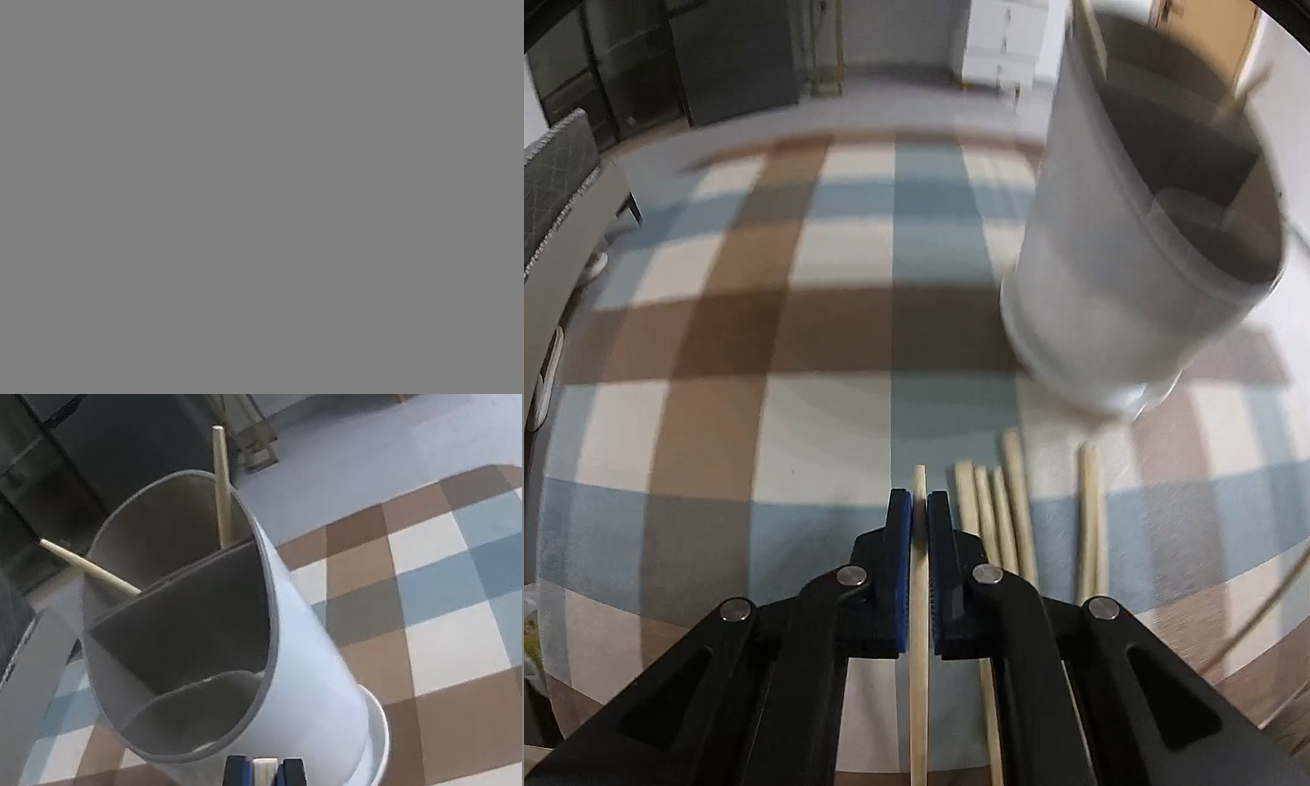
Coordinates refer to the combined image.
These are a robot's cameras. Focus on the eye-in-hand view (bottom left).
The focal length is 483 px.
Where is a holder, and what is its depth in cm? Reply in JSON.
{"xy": [300, 668], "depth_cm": 19.8}
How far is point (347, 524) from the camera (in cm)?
46.8
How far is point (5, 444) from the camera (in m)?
1.67
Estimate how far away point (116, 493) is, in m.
1.76
